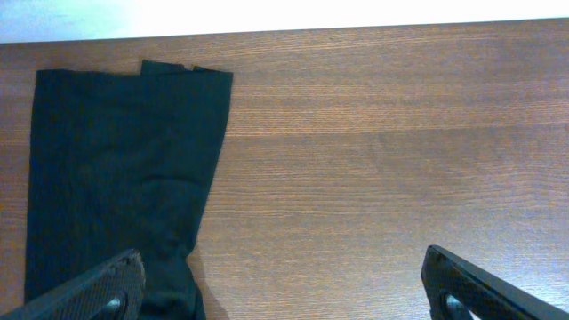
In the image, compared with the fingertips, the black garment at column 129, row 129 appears higher.
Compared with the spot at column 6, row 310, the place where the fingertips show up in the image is higher.
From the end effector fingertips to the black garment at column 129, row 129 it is 0.356 meters.
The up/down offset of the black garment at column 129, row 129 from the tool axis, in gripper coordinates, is 0.057 meters down.
